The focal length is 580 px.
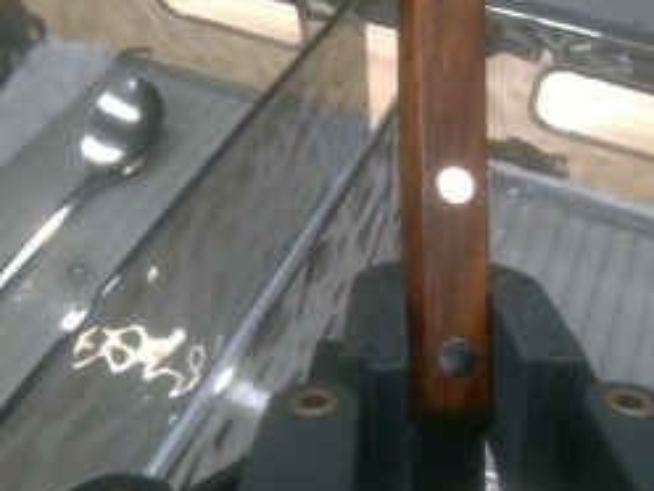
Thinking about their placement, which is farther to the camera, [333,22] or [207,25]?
[207,25]

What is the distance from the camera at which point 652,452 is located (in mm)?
56

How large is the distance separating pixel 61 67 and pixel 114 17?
0.126 ft

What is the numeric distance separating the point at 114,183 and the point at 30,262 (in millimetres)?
50

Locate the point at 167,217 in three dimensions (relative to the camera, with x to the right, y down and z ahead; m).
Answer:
(-0.044, -0.007, 0.165)

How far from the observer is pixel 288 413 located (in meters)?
0.067

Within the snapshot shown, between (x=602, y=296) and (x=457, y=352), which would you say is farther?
(x=602, y=296)

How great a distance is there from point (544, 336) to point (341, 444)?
1.30 inches

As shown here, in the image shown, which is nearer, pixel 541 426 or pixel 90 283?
pixel 541 426

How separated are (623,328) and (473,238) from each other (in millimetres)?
152

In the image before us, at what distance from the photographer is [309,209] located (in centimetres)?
24.5

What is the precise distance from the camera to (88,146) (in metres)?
0.266

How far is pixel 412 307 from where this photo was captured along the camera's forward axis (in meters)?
0.091

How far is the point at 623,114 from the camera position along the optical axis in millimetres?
206

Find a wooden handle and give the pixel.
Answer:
(441,154)

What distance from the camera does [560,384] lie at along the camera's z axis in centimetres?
7.0

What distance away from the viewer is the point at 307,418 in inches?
2.60

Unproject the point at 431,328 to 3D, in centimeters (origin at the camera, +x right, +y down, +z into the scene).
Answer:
(1.6, 1.3, 8.7)
